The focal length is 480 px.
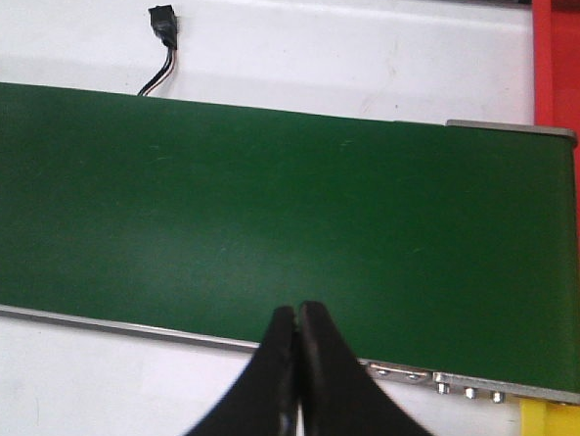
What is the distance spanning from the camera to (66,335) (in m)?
0.343

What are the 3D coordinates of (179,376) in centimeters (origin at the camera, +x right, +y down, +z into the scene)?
(-7.4, 10.6, 32.7)

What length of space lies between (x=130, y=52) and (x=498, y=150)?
319 mm

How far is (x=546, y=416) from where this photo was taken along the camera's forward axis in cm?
30.0

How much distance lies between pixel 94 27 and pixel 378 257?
0.346 m

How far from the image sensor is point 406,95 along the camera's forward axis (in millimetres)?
394

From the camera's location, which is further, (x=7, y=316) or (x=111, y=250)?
(x=7, y=316)

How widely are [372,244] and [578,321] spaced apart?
0.115 meters

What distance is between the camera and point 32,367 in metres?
0.337

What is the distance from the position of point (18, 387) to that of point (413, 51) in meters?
0.394

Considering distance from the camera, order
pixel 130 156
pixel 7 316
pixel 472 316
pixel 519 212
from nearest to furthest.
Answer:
pixel 472 316, pixel 519 212, pixel 130 156, pixel 7 316

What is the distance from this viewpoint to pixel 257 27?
43.2 cm

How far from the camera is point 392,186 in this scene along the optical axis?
0.291 m

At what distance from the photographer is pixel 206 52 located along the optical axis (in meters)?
0.425

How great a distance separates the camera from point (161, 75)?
1.344 feet

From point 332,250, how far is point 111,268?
130mm

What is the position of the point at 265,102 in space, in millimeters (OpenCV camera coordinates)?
(-20, -96, 401)

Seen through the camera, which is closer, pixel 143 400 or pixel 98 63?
pixel 143 400

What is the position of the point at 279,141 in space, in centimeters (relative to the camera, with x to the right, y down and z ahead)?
(-0.7, -4.9, 30.8)

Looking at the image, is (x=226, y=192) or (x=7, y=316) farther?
(x=7, y=316)

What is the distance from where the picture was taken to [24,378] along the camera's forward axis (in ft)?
1.096

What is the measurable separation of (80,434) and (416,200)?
26.1 cm

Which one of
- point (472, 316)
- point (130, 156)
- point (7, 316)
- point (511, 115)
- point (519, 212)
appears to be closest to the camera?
point (472, 316)
